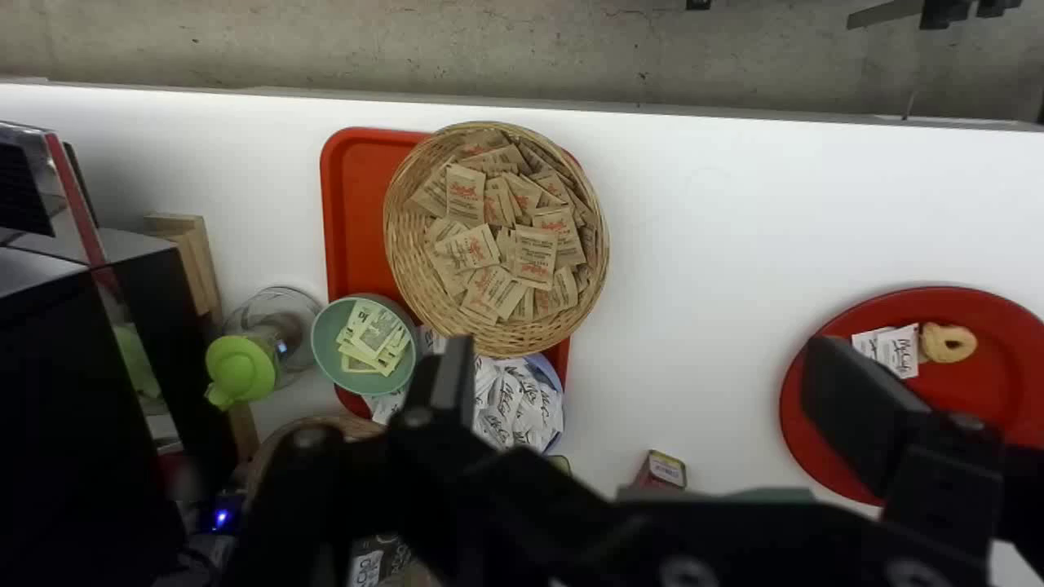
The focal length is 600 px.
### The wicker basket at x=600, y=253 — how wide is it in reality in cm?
23.3

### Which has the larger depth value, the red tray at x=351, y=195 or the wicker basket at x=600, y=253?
red tray

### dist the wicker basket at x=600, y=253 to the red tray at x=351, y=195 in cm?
29.9

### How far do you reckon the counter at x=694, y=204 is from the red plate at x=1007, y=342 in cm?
32.8

